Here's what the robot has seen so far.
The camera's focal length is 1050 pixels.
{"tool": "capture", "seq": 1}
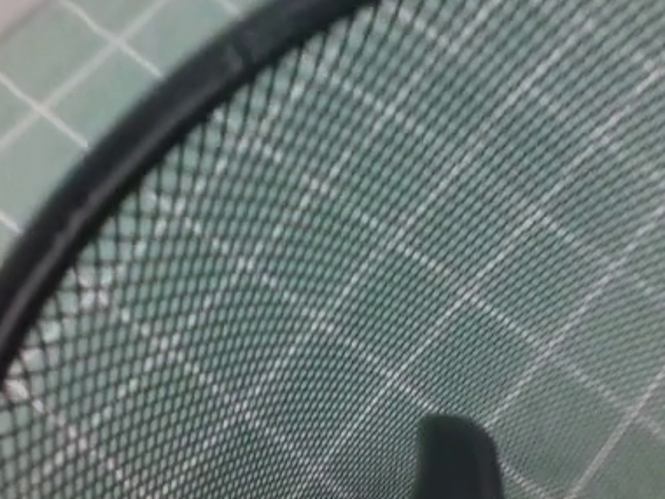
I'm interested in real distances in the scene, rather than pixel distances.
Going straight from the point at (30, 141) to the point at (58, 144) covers 1.3 cm.
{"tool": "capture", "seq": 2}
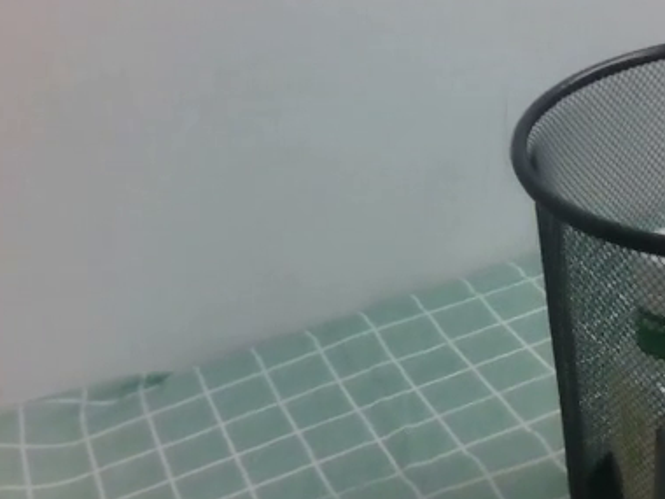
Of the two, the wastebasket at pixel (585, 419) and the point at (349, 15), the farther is the point at (349, 15).
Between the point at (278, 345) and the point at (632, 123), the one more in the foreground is the point at (632, 123).
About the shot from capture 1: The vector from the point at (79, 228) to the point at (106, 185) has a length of 0.7 cm.
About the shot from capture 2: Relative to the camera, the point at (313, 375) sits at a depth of 83.7 cm.
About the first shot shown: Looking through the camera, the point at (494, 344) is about 42.3 cm away.
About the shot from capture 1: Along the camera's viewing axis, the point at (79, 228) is 14.4 cm out.
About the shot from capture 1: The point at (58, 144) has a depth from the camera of 47.1 cm.
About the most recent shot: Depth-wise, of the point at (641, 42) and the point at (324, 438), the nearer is the point at (324, 438).
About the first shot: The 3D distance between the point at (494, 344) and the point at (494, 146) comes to 9.5 cm.
